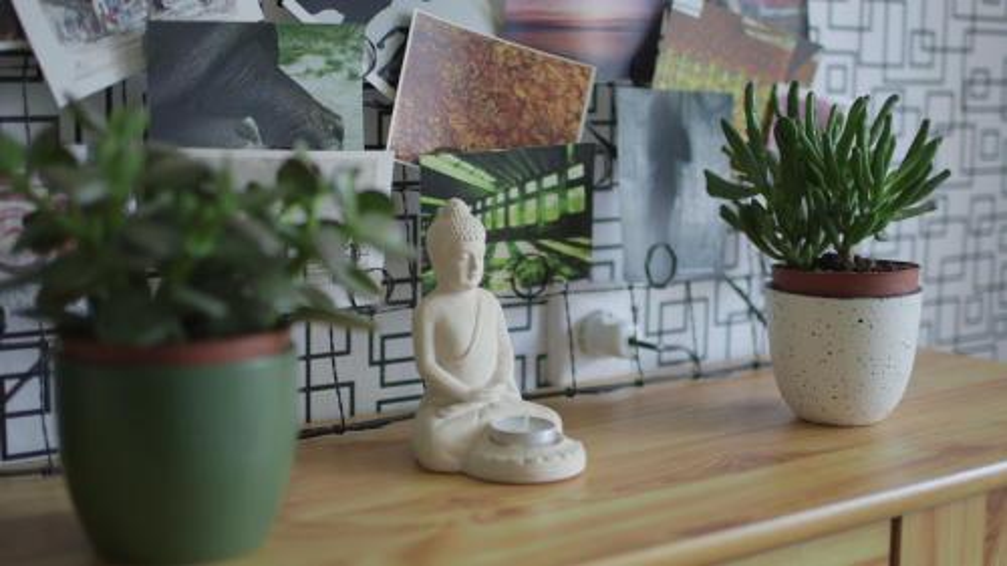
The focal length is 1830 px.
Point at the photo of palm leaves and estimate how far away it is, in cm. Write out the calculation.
Location: (520, 210)
Edges: (421, 170), (591, 240)
Size in pixels = √((591 − 421)² + (240 − 170)²) = 184 px
True size ≈ 12.4 cm
Depth = focal length × true size / size in pixels = 1830 × 12.4 / 184 = 123.3 cm
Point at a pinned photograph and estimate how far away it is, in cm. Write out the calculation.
Location: (256, 85)
Edges: (148, 81), (361, 89)
Size in pixels = √((361 − 148)² + (89 − 81)²) = 213 px
True size ≈ 13.1 cm
Depth = focal length × true size / size in pixels = 1830 × 13.1 / 213 = 112.5 cm
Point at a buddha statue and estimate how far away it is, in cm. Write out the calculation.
Location: (474, 369)
Edges: (440, 210), (504, 480)
Size in pixels = √((504 − 440)² + (480 − 210)²) = 277 px
True size ≈ 16.5 cm
Depth = focal length × true size / size in pixels = 1830 × 16.5 / 277 = 109.0 cm
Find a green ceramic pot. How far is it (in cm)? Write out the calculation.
Location: (178, 444)
Edges: (67, 476), (295, 411)
Size in pixels = √((295 − 67)² + (476 − 411)²) = 237 px
True size ≈ 11.8 cm
Depth = focal length × true size / size in pixels = 1830 × 11.8 / 237 = 91.1 cm
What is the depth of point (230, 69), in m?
1.12
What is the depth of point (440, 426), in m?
1.08
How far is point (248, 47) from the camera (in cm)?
112.2
